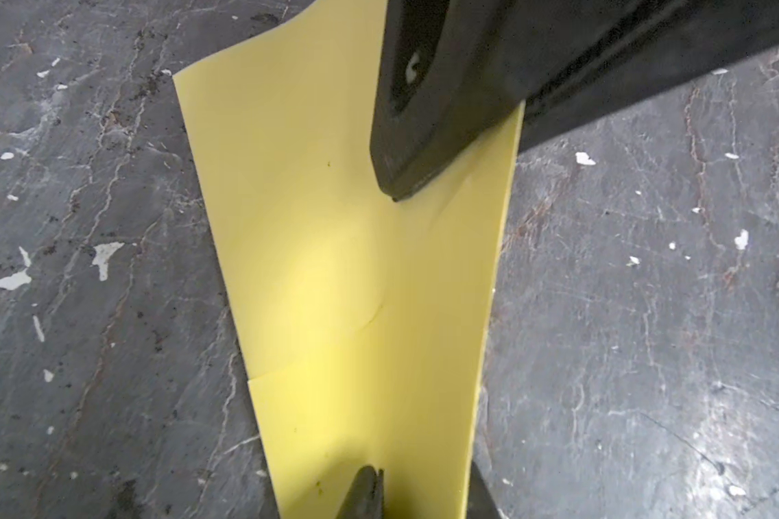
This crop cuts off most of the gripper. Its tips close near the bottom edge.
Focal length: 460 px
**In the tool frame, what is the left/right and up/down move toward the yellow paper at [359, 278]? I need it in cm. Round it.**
left: 1 cm, up: 2 cm

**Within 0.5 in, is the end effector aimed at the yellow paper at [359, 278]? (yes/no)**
no

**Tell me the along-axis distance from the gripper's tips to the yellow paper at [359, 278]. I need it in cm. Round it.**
4 cm

